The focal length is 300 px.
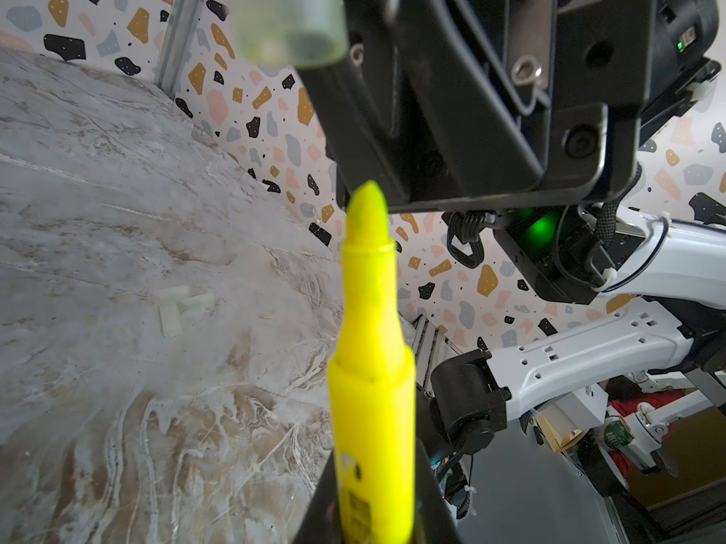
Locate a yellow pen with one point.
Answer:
(373, 358)

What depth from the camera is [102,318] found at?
294mm

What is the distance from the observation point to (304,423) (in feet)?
1.098

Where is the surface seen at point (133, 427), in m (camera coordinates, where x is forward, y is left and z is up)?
(0.249, 0.179, -0.114)

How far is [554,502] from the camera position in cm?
50.4

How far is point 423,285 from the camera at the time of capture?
2.205ft

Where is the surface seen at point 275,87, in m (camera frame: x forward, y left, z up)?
(0.647, 0.173, 0.345)

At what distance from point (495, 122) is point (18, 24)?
74.1cm

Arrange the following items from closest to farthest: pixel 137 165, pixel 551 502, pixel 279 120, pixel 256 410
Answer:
1. pixel 256 410
2. pixel 137 165
3. pixel 551 502
4. pixel 279 120

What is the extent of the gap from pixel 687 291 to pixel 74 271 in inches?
21.73

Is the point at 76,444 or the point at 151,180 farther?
the point at 151,180

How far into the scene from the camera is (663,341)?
0.291m

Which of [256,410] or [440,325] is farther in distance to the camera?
[440,325]

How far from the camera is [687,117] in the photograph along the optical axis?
458 millimetres

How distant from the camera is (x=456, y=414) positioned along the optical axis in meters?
0.318

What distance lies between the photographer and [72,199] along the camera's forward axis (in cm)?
36.2

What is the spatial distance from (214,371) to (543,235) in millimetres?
316

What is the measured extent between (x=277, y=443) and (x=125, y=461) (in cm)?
11.8

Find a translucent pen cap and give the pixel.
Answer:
(292, 33)
